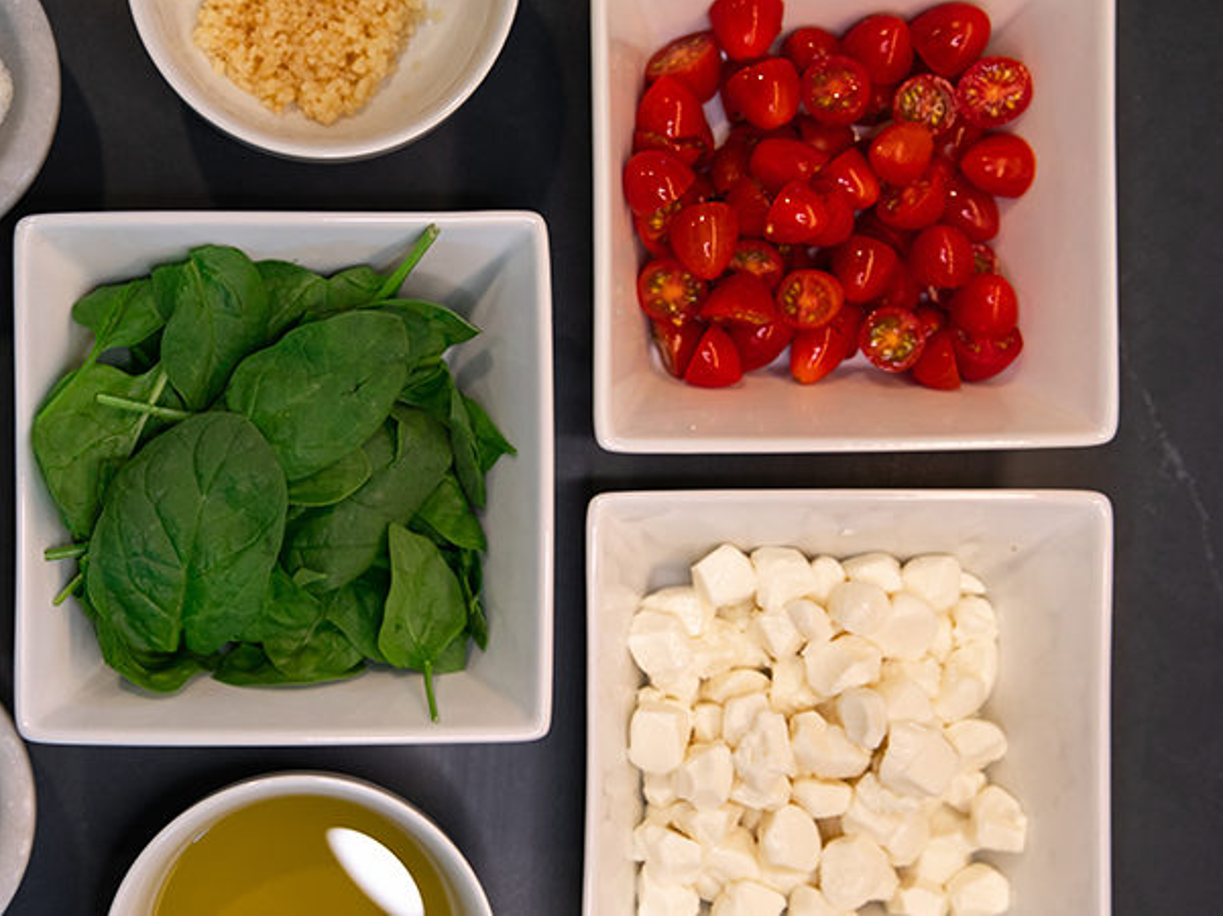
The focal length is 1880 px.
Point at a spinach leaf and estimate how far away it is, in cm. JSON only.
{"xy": [190, 536], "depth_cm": 50.1}
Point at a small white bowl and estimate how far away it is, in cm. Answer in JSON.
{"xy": [511, 518], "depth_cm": 53.6}
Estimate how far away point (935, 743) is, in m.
0.551
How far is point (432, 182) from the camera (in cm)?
57.5
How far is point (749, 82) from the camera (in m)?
0.545
